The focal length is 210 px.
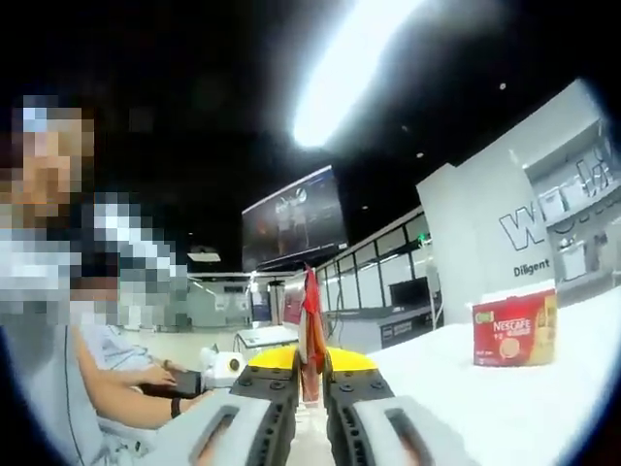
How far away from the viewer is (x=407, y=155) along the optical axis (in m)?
2.26

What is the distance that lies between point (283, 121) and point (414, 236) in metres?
3.15

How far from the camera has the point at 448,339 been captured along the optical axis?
0.67 m

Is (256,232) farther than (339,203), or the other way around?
(256,232)

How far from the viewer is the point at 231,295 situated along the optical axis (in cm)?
488.5

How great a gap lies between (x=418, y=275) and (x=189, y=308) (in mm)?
5326

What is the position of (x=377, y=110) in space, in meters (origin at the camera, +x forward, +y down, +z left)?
(1.643, -1.437, -0.673)

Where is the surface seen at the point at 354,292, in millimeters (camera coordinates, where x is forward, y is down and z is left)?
(5337, 1097, -1150)

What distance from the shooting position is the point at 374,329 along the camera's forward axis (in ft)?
7.14

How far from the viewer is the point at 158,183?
2.23m

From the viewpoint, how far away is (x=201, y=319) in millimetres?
4449

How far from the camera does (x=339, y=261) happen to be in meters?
5.96

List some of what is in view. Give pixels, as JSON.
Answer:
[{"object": "coffee pouch", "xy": [311, 335]}]

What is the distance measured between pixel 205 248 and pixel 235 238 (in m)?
1.00

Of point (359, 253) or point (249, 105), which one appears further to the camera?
point (359, 253)

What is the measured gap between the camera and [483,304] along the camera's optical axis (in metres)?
0.36

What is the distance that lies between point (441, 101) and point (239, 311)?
18.319ft

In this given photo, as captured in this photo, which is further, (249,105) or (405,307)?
(405,307)
